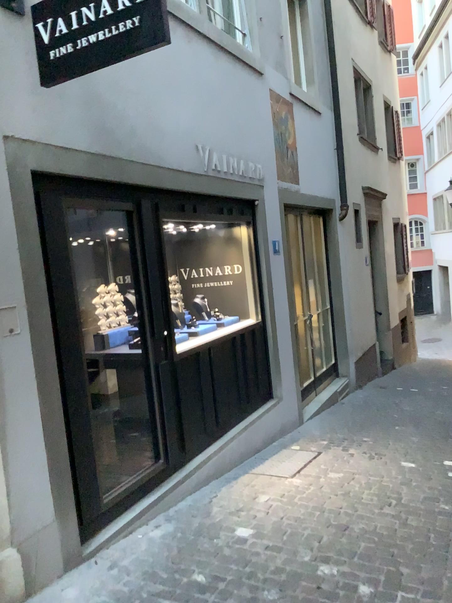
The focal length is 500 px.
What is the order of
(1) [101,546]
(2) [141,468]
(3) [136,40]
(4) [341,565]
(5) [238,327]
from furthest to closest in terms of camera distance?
(5) [238,327], (2) [141,468], (1) [101,546], (4) [341,565], (3) [136,40]

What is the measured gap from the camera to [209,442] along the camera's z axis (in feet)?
13.6

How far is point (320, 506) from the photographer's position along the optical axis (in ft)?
11.1

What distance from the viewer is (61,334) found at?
278 cm

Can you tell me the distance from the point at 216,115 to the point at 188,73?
0.49 metres

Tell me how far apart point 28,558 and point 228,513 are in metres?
1.31

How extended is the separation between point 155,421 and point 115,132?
197 cm

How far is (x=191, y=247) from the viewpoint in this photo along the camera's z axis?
13.4ft

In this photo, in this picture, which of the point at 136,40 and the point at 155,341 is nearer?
the point at 136,40

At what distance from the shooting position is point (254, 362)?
498 cm

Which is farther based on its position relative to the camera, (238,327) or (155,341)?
(238,327)

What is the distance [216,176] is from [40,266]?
85.1 inches

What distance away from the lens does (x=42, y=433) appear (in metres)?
2.56

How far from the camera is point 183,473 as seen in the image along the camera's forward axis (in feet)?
12.2

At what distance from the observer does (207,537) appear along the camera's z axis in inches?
118

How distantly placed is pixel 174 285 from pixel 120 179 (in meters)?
0.91

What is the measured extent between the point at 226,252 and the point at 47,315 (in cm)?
219

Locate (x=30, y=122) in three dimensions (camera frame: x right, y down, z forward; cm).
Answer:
(-101, -89, 262)

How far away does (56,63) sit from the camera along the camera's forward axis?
2.47 m

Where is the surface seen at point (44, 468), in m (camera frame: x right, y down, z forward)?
(-0.92, 0.88, 2.56)

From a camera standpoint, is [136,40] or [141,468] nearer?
[136,40]

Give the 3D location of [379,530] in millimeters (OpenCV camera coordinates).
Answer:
(931, 1420, 3043)

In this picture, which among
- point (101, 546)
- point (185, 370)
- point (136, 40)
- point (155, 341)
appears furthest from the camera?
point (185, 370)
